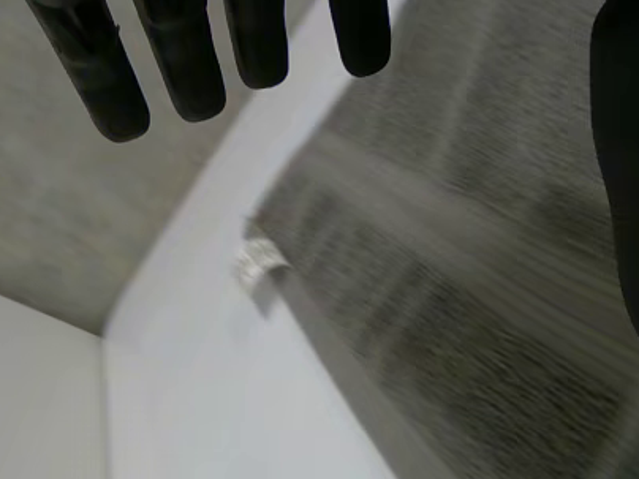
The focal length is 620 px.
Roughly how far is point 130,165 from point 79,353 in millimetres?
204

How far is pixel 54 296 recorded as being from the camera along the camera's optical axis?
70.6 centimetres

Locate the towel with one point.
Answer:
(492,267)

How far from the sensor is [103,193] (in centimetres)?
68.8

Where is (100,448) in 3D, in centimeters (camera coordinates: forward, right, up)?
(52.2, -18.0, -17.3)

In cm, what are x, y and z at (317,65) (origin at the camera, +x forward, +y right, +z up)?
(60.4, -0.1, 16.7)

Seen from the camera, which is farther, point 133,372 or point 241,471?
point 133,372

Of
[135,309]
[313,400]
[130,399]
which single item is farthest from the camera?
[135,309]

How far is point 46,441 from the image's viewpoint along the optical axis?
19.43 inches

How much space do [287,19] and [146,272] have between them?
31.6 centimetres

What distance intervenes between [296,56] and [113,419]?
39.8 cm

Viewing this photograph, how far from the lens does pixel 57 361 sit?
2.012ft

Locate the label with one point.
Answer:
(261, 258)

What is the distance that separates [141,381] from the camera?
53.8 cm

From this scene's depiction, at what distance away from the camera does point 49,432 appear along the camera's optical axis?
50.6cm

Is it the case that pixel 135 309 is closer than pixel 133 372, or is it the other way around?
pixel 133 372

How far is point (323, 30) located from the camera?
2.074 ft

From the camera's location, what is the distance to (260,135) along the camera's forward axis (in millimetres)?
630

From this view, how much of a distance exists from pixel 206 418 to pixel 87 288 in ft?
1.208
